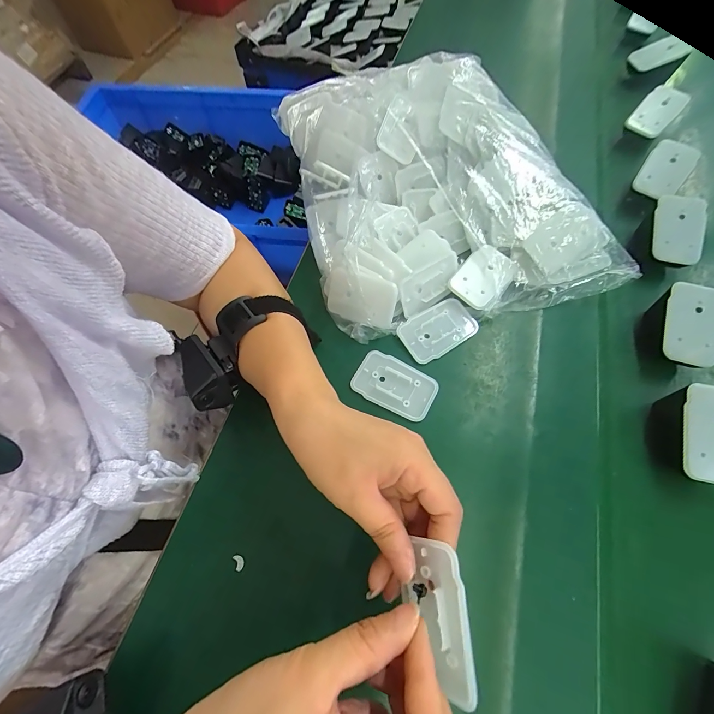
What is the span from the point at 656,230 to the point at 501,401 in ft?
0.735

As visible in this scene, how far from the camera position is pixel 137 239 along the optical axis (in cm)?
21.5

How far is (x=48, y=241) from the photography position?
0.544 feet

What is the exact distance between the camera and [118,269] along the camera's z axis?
20.7cm

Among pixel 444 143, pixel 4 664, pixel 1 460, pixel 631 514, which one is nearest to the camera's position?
pixel 1 460

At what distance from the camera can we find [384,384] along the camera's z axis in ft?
0.954

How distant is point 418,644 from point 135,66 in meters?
2.108

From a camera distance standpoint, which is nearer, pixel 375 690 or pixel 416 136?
pixel 375 690

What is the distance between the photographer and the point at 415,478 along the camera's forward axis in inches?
7.13

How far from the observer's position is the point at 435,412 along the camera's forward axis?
0.282 metres

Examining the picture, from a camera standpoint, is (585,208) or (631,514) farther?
(585,208)

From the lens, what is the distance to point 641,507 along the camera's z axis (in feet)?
0.818

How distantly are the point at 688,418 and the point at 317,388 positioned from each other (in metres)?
0.265

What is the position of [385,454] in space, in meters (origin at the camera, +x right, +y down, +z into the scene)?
(0.015, 0.054, 0.183)

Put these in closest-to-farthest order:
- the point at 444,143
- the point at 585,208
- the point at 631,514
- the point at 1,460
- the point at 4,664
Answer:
the point at 1,460
the point at 4,664
the point at 631,514
the point at 585,208
the point at 444,143

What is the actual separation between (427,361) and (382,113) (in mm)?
252

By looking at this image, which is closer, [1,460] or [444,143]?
[1,460]

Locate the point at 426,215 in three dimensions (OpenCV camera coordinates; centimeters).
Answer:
(7.1, -14.5, 34.4)

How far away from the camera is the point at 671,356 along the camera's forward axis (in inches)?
10.76

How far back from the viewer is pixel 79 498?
0.195 metres

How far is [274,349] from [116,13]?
1958 millimetres

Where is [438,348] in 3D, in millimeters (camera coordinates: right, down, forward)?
(73, -8, 301)

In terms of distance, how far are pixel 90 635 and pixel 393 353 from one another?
32.6 centimetres
